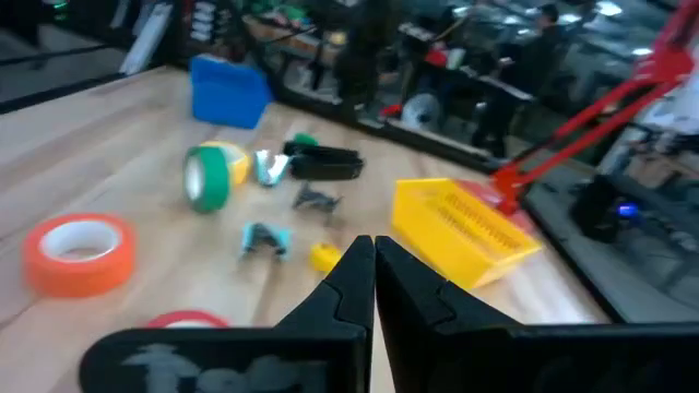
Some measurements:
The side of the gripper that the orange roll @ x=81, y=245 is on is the left.
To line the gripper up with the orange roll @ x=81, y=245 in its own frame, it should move 20.9 centimeters left and 7.1 centimeters down.
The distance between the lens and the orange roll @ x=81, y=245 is 26.2 centimeters.
